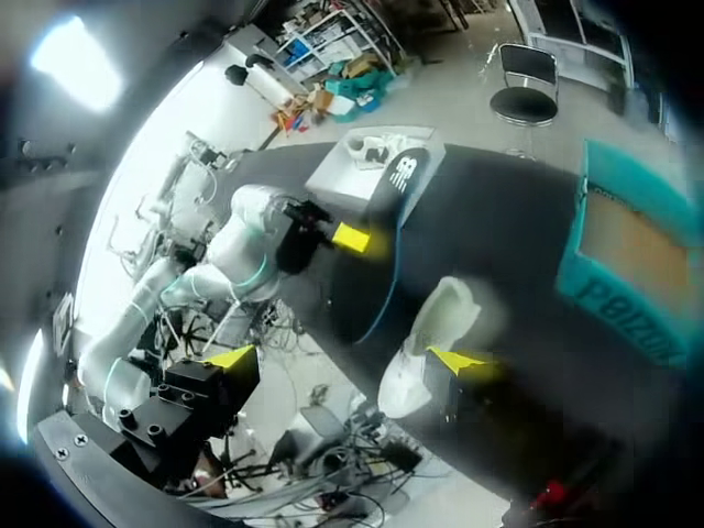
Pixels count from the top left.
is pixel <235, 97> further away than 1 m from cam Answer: Yep
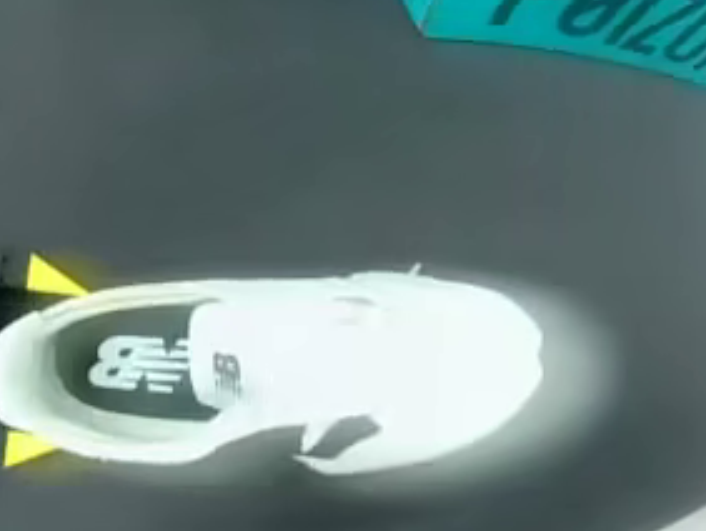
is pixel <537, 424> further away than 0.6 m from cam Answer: Nope
